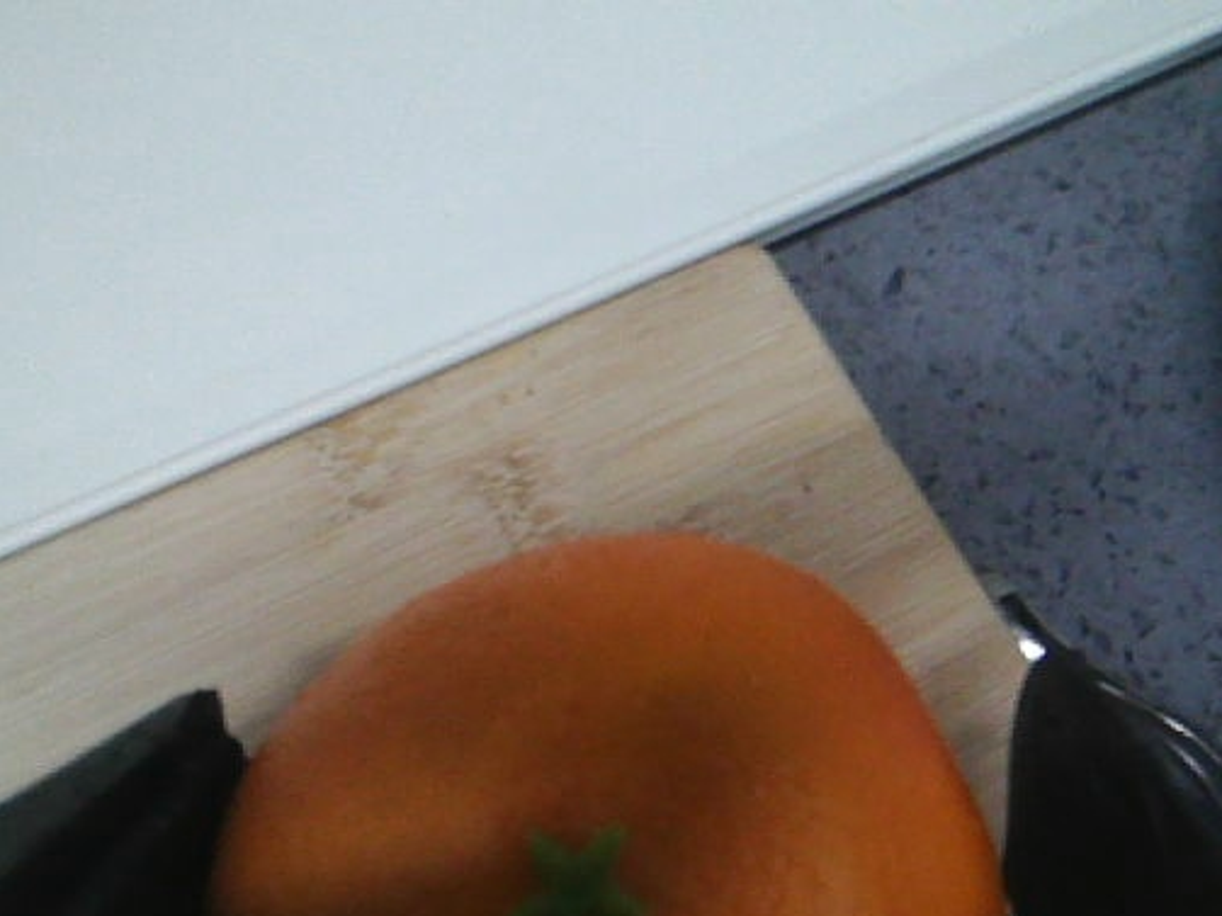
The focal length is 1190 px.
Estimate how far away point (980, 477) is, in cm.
18.3
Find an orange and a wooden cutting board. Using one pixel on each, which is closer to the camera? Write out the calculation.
Orange: pixel (662, 722), depth: about 9.6 cm
Wooden cutting board: pixel (688, 402), depth: about 16.8 cm
Compare the depths: 9.6 < 16.8
Answer: orange
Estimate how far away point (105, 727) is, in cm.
14.9
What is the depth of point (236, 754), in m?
0.106
